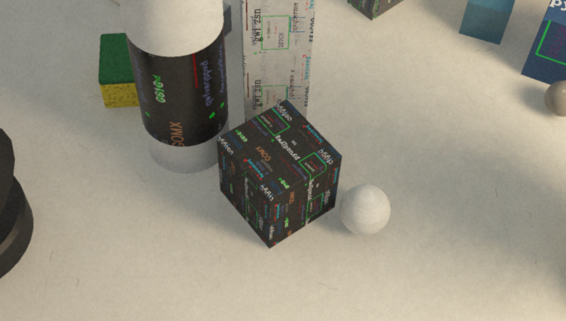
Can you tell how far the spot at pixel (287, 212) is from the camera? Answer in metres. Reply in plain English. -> Around 0.618 m.
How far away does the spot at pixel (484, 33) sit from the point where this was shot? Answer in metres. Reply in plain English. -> Maybe 0.789 m.
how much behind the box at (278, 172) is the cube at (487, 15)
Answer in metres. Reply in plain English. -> The cube at (487, 15) sits 0.172 m further back.
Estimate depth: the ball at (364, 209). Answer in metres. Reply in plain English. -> That's 0.623 m.
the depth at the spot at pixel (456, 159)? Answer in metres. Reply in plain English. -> The depth is 0.705 m.
